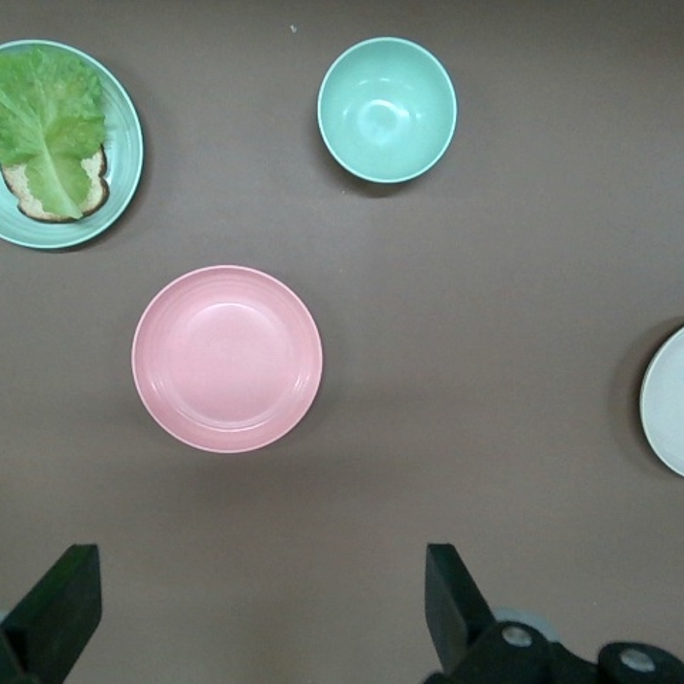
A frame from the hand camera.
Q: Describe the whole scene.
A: A plain grey-brown surface holds a pink plate, a mint-green bowl, and a mint-green plate with lettuce on a slice of bread. Part of a white round dish shows at the right edge. Two black gripper fingers reach in from the bottom.
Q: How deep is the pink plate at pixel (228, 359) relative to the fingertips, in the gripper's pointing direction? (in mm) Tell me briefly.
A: 437 mm from the fingertips.
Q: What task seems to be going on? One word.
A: Sandwich-making
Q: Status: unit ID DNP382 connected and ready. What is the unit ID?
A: The unit ID is DNP382.
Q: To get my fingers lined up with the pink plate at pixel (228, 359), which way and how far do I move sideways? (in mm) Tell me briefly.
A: Should be 67 mm left.
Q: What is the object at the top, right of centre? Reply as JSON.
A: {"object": "bowl"}
